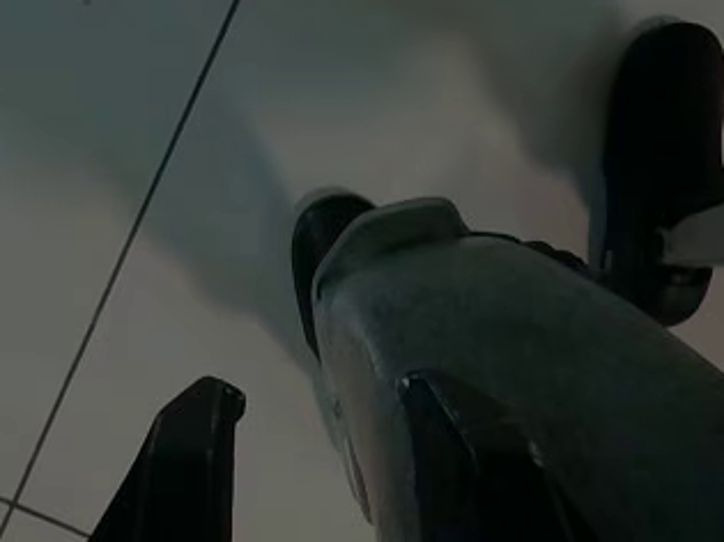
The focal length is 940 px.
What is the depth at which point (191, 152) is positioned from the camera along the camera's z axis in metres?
0.57

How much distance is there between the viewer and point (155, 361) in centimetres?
59.7

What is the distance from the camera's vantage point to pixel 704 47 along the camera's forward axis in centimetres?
58.4

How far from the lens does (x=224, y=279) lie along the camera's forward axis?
0.59 m

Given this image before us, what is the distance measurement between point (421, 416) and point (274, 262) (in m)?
0.49

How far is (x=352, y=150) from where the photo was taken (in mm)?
584

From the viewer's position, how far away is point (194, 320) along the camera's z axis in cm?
59.4

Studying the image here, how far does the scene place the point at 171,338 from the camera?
59.5cm

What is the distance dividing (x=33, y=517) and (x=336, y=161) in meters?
0.32

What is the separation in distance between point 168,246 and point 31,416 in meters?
0.15

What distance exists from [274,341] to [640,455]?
1.586 ft

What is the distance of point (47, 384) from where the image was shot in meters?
0.59

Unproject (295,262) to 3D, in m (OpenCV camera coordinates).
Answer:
(-0.042, -0.005, 0.582)

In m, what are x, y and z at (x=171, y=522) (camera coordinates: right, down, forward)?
(-0.017, 0.022, 0.081)

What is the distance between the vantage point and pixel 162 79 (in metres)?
0.56

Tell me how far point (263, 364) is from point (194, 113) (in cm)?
16.8

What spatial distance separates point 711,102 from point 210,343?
33.8 cm

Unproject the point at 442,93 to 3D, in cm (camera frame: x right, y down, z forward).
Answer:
(4.8, -10.9, 58.6)
